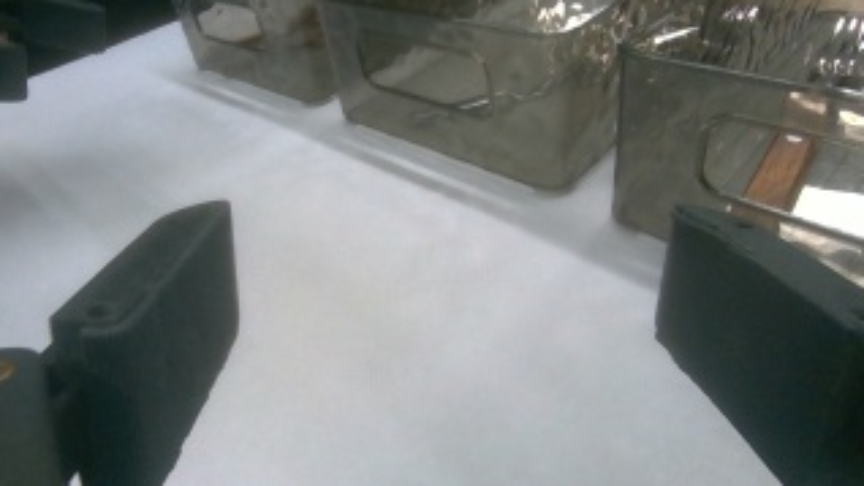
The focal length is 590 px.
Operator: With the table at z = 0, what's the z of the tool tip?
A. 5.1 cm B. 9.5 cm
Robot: B.
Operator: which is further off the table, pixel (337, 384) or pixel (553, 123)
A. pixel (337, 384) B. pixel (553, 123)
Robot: B.
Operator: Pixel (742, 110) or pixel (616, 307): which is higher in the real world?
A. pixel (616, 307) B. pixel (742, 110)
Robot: B.
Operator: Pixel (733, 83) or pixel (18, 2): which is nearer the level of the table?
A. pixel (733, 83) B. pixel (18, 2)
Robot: A.
